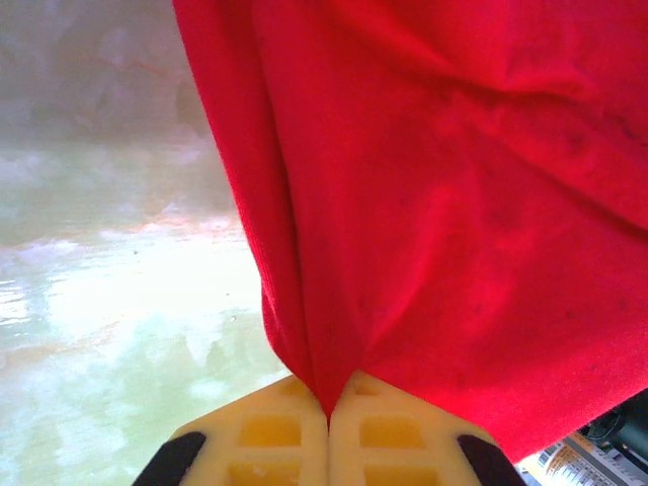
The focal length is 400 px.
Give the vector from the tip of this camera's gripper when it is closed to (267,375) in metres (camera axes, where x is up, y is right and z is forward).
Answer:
(-0.040, -0.031, 0.114)

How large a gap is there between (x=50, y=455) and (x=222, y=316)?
94 millimetres

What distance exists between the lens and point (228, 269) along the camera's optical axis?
0.18 meters

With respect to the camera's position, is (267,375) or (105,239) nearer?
(105,239)

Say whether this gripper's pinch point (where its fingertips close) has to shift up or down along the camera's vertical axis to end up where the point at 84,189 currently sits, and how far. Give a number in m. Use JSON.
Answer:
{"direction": "up", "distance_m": 0.049}

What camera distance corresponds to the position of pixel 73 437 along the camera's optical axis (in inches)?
6.88

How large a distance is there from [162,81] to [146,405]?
0.14m

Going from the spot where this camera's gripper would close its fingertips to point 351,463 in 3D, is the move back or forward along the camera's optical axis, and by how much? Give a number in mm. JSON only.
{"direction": "back", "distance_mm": 39}

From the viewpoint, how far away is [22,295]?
0.482 ft

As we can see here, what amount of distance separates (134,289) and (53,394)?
0.06 m

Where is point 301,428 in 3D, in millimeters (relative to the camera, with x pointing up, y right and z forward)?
(-32, -4, 67)

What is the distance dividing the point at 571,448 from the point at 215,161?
0.35 meters

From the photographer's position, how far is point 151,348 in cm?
17.6

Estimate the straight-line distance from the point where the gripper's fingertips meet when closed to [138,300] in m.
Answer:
0.11

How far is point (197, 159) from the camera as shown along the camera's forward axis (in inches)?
6.17

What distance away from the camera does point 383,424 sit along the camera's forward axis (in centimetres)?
7.0

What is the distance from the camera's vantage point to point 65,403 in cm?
16.8

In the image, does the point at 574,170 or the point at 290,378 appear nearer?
the point at 290,378

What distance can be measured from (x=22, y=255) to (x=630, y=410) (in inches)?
19.15

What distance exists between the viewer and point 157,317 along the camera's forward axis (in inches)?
6.78

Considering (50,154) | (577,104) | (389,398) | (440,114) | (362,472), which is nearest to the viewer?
(362,472)

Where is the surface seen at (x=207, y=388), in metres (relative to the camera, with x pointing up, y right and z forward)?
(-0.072, -0.058, 0.196)

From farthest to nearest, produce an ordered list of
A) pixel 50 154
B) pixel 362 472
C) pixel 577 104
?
pixel 577 104, pixel 50 154, pixel 362 472

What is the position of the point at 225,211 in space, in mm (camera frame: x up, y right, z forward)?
(13, -42, 169)

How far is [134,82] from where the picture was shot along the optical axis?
139mm

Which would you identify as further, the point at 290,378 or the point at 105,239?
the point at 105,239

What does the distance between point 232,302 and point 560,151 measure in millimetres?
167
